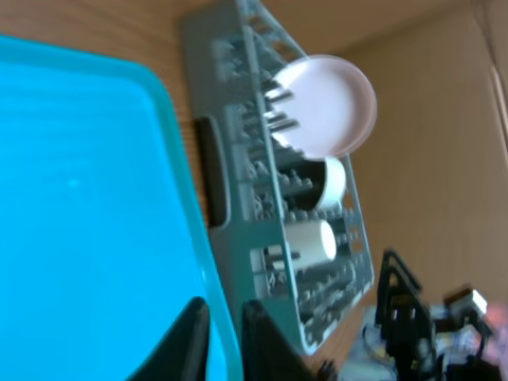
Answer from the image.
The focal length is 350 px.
Prompt: Is the fingertip distance to the teal tray at pixel (50, 260) shorter than 0.1 m? Reply YES or NO.
Response: NO

Prompt: What side-to-side motion aligns the claw with the rack at pixel (238, 46)? Answer in m. Reply in plain English.
Response: 0.016 m right, approximately.

Prompt: For the tool to point directly at the rack at pixel (238, 46), does it move up or down in the camera picture? Reply in plain English.
Response: Direction: up.

Prompt: How far forward along the gripper's axis does the rack at pixel (238, 46) sit relative to the gripper's fingertips? Answer in m. Reply in plain English.
Response: 0.419 m in the pointing direction.

